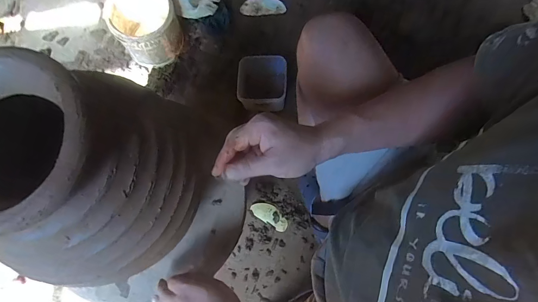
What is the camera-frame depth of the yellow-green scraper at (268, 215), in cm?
83.8
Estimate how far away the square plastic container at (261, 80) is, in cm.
85.1
